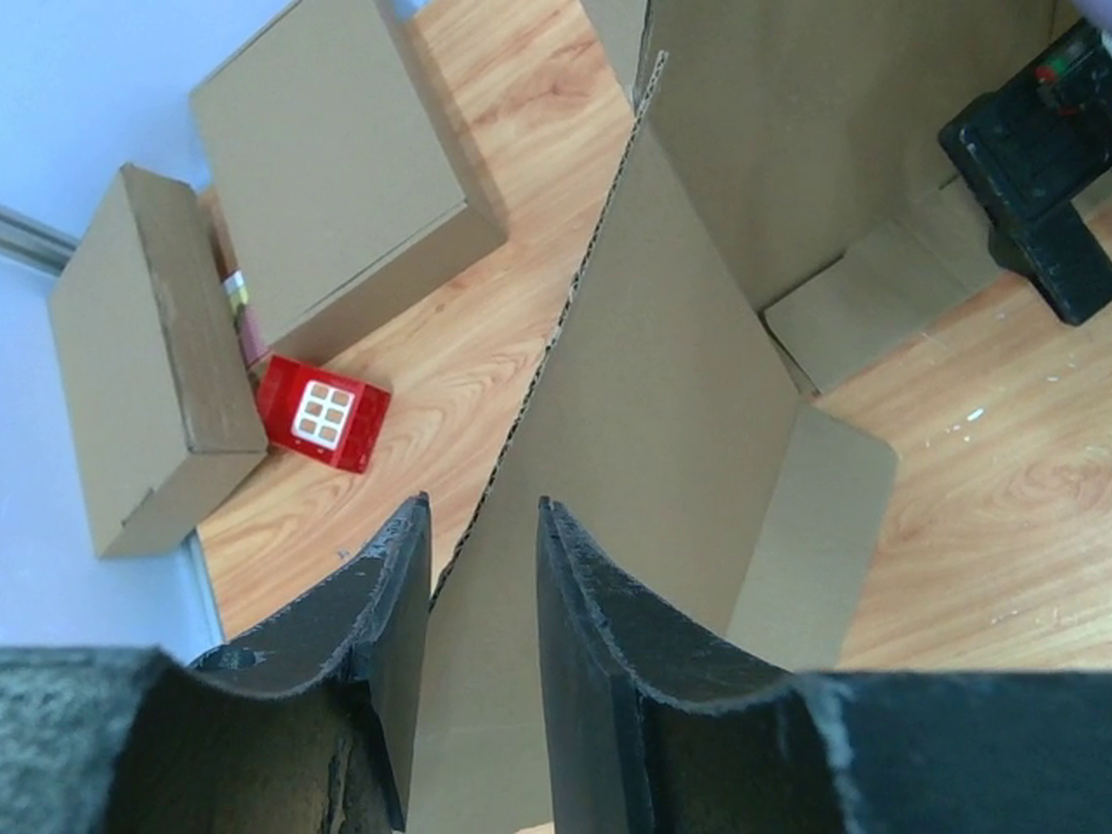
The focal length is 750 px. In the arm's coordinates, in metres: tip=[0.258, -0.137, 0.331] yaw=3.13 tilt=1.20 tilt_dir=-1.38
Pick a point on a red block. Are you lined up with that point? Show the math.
Red block: at (324, 414)
Spot straight below the gripper: (731, 582)
Gap right in the picture ≈ -0.280 m
Gap up in the picture ≈ 0.124 m
Picture right, in the arm's axes = (cos(yaw), sin(yaw)) = (cos(3.13), sin(3.13)) = (-1.000, 0.012)
Picture up, in the arm's axes = (-sin(yaw), cos(yaw)) = (-0.012, -1.000)
Move = gap right × picture right + gap up × picture up = -0.280 × (-1.000, 0.012) + 0.124 × (-0.012, -1.000) = (0.279, -0.127) m
New position = tip + move = (0.258, -0.137) + (0.279, -0.127) = (0.537, -0.264) m
Length of the move = √(0.279² + (-0.127)²) = 0.307 m
Lined up (within 0.02 m)? 0.307 ≥ 0.02, so no
